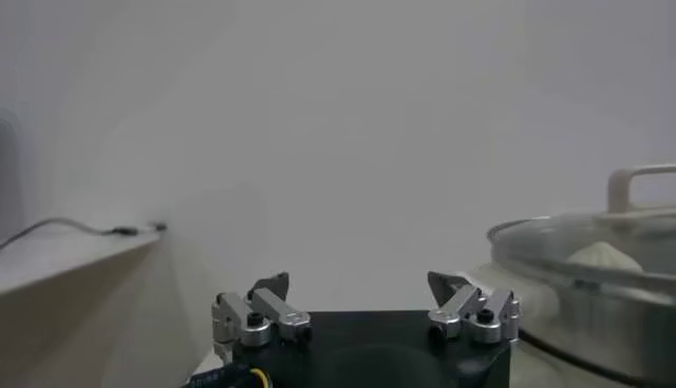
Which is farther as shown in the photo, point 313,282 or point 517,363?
point 313,282

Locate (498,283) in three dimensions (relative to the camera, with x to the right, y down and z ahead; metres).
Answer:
(0.126, 0.069, 0.277)

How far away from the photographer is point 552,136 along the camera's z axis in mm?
633

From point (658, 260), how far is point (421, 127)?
0.385m

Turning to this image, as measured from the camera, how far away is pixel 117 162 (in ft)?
2.149

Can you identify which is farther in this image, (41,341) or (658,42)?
(41,341)

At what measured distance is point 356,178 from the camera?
25.45 inches

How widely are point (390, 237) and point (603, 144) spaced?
422 mm

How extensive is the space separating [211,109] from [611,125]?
732mm

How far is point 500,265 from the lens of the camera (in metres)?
0.307

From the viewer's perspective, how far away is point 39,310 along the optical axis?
654 millimetres

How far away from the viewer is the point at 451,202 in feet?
2.114

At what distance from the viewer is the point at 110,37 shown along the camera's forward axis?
0.648 metres

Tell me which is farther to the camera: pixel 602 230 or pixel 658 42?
pixel 658 42

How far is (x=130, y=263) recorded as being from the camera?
2.145ft

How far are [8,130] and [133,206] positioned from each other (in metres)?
0.281

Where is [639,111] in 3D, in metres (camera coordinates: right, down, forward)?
(0.536, -0.155, 0.617)

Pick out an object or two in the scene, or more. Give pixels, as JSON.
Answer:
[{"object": "cover", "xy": [576, 248]}]
